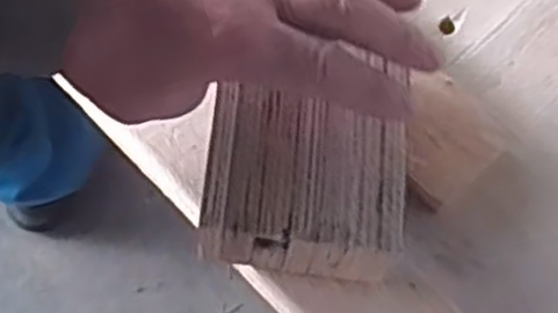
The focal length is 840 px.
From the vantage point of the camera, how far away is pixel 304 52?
0.34 metres

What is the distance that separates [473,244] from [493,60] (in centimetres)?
11.2

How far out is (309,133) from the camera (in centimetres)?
39.5

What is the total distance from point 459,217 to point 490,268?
1.16 inches

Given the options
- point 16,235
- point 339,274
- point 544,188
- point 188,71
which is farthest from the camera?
point 16,235

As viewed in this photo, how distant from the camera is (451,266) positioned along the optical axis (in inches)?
18.17

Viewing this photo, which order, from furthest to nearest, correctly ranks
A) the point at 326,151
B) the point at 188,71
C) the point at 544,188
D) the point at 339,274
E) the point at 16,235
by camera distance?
1. the point at 16,235
2. the point at 544,188
3. the point at 339,274
4. the point at 326,151
5. the point at 188,71

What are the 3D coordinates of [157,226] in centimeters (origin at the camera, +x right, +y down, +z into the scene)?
(-15.8, 9.1, 109.4)

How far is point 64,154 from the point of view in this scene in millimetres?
978

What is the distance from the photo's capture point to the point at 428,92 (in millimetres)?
475

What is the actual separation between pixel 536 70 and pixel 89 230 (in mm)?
715

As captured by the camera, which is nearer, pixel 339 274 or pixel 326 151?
pixel 326 151

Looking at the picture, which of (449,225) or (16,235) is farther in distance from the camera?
(16,235)

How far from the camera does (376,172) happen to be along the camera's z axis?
0.39 meters

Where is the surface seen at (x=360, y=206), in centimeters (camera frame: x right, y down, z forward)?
(3.5, 2.2, 38.4)

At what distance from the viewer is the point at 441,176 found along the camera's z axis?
46.9 cm

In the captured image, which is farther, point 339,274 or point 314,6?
point 339,274

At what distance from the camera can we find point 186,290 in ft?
3.54

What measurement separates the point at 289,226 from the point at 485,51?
197 mm

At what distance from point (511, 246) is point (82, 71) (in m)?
0.25

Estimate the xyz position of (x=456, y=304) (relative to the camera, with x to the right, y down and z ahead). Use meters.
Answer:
(0.087, 0.073, 0.446)

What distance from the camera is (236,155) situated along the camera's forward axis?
0.39 m

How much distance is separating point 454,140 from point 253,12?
7.13 inches
